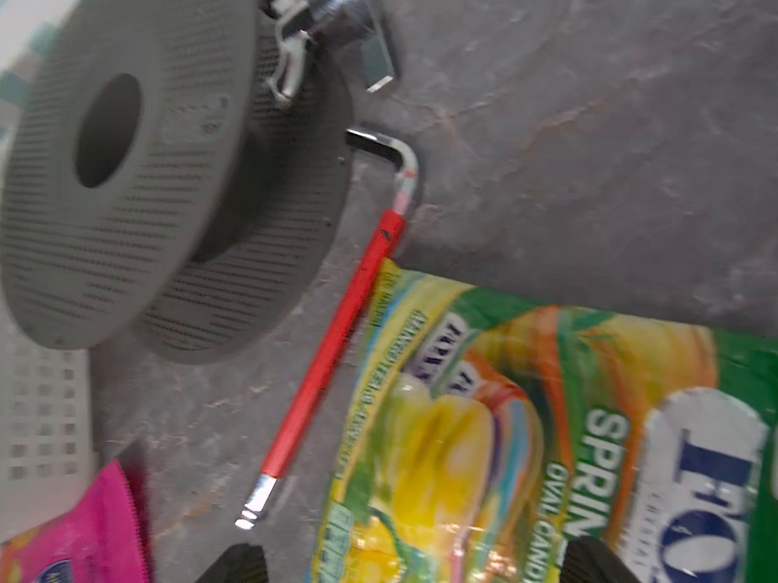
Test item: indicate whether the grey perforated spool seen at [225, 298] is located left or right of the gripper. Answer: Left
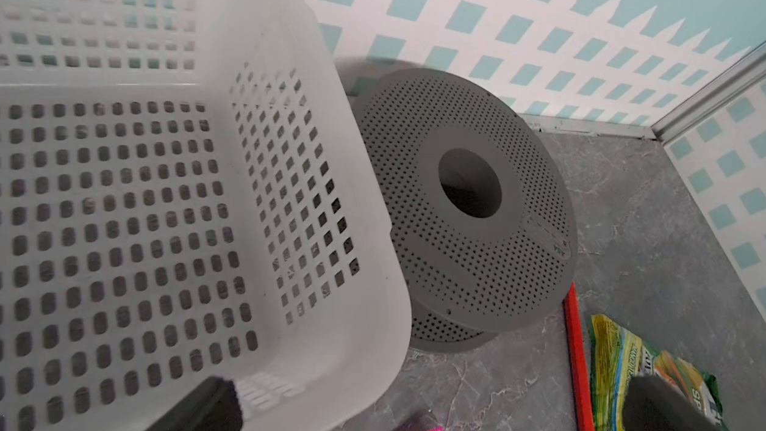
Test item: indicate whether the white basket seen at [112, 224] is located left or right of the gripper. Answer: Left
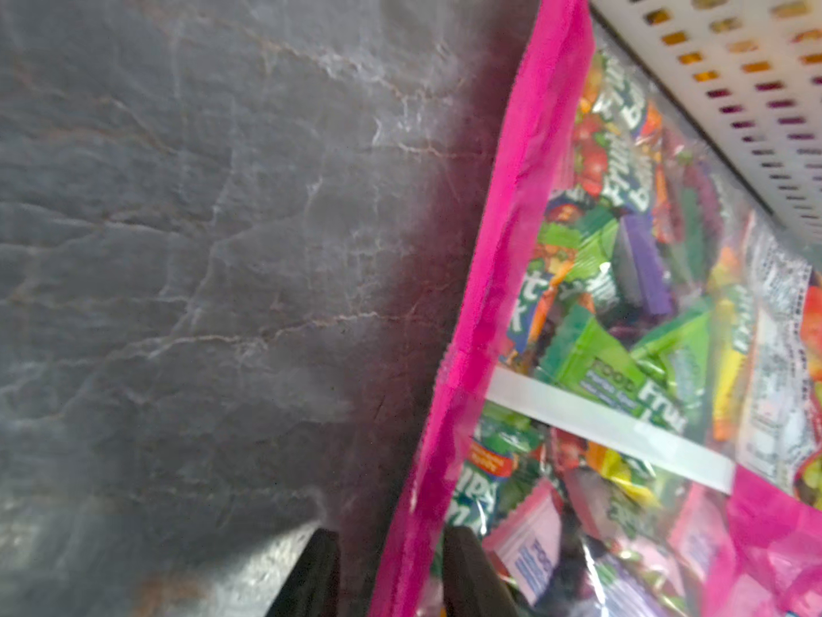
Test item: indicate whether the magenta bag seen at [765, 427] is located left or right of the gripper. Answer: Right
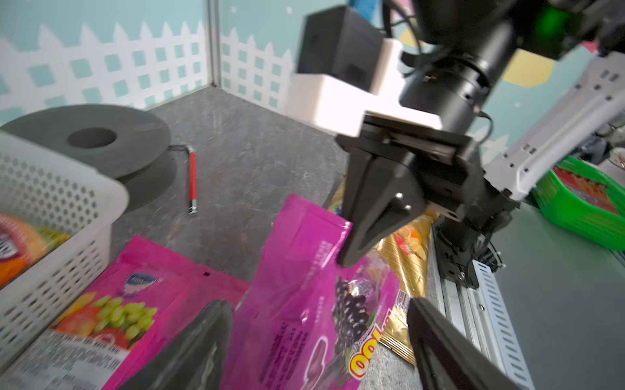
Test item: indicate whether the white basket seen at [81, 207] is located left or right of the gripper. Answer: Left
